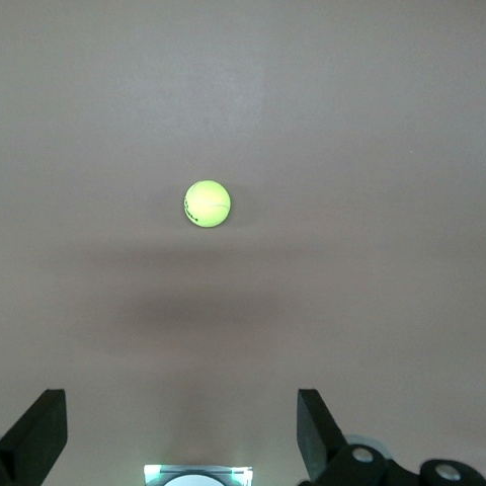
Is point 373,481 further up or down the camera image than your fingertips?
down
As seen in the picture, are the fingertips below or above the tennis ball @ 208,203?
below
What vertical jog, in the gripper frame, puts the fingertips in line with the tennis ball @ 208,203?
up by 9.0 centimeters
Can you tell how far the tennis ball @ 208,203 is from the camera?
53.2 centimeters
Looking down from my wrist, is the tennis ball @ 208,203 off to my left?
nope
